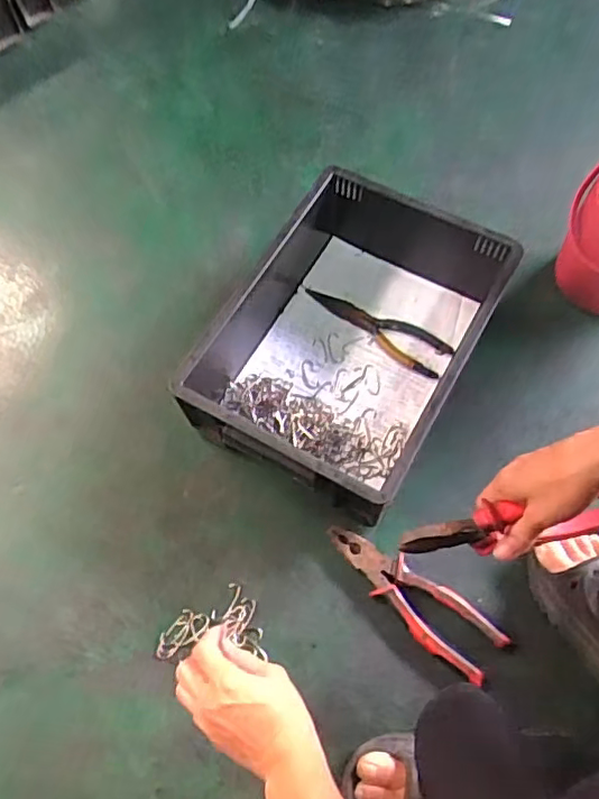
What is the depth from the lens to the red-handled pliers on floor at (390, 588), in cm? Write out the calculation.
Edges: (334, 527), (498, 647)
Physical size across the line of sight ~ 20.5 cm
Apparent size = sqrt((498 - 334)**2 + (647 - 527)**2) = 203 px
Focal length ~ 640 px
Distance = focal length * physical size / apparent size = 640 * 20.5 / 203 = 64.6 cm
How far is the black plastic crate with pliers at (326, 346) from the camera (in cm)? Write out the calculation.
Edges: (413, 200), (272, 464)
Physical size across the line of sight ~ 33.5 cm
Apparent size = sqrt((413 - 272)**2 + (464 - 200)**2) = 299 px
Distance = focal length * physical size / apparent size = 640 * 33.5 / 299 = 71.7 cm
